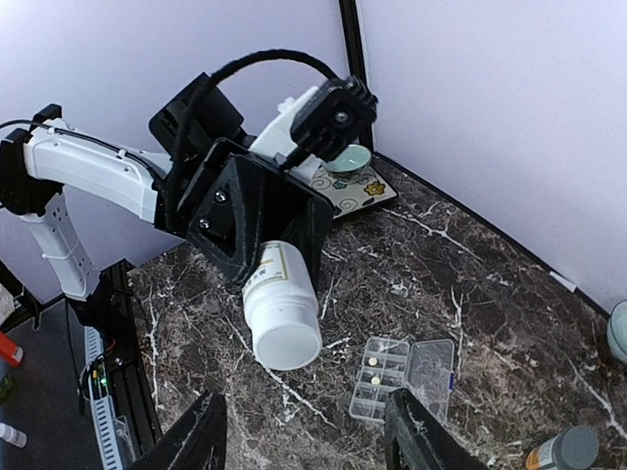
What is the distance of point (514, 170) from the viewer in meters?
0.52

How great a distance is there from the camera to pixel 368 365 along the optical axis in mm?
461

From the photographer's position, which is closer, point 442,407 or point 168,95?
point 442,407

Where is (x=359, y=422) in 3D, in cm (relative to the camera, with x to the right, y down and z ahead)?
(7.5, 25.6, 40.7)

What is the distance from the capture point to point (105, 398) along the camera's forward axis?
0.48 meters

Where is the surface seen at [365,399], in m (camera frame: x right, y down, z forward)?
(0.087, 0.230, 0.428)

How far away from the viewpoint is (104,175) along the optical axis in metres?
0.30

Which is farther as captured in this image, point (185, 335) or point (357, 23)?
point (357, 23)

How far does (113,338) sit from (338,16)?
2.862 feet

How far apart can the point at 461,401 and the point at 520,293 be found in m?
0.23

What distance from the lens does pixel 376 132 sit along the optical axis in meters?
0.88

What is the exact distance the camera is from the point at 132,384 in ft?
1.63

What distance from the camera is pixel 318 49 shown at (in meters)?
0.72

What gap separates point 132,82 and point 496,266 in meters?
0.78

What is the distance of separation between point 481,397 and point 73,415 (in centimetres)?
68.3

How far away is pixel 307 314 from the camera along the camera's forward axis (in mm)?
133

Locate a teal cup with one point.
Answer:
(348, 157)

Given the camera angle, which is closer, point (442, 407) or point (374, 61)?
point (442, 407)
